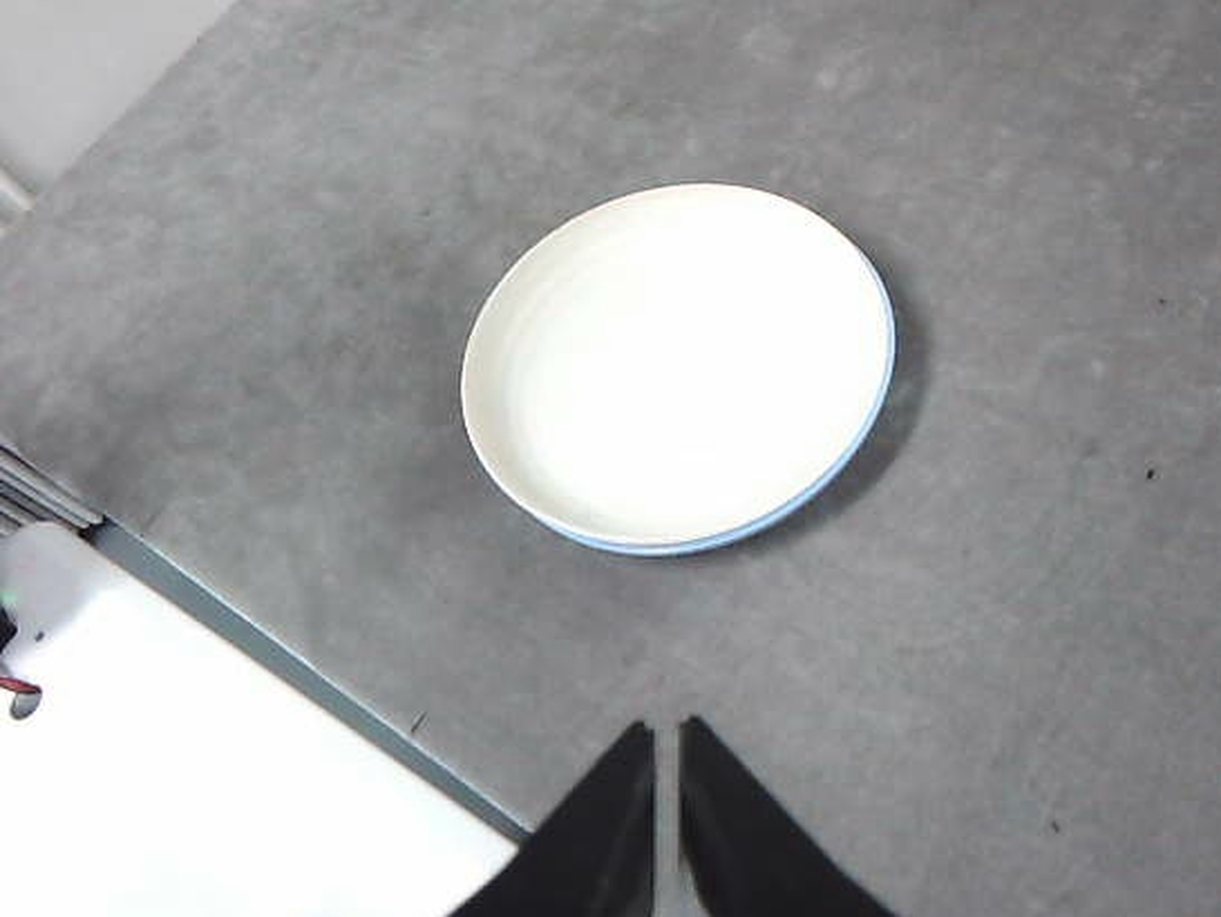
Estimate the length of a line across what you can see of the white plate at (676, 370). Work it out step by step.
Real span ≈ 19.8 cm
Edge pixels: (530, 513), (824, 219)
Span in pixels = √((824 - 530)² + (513 - 219)²) = 416 px
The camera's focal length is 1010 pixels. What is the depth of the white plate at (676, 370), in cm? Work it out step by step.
Distance from the camera = focal length · real span / span in pixels = 1010 · 19.8 / 416 = 48.1 cm
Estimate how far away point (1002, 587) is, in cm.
40.6
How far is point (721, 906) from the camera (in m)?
0.089
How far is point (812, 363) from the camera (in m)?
0.469
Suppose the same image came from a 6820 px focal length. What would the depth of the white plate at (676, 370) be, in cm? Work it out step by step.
Distance from the camera = focal length · real span / span in pixels = 6820 · 19.8 / 416 = 324.6 cm
